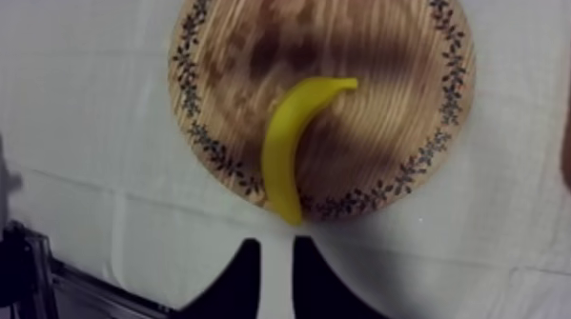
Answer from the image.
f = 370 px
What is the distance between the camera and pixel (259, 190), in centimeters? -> 36.8 cm.
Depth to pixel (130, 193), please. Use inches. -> 16.3 in.
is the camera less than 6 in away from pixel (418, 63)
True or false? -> False.
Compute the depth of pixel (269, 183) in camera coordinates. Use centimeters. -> 33.4 cm.
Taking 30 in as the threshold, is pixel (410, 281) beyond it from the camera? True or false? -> False.
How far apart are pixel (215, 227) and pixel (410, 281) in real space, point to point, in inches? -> 8.5 in.
